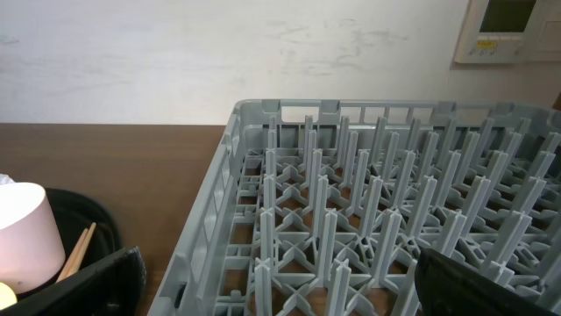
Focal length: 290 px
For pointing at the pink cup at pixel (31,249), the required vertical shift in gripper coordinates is down.
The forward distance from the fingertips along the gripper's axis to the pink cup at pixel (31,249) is 12 cm.
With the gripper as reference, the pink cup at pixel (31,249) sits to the left.
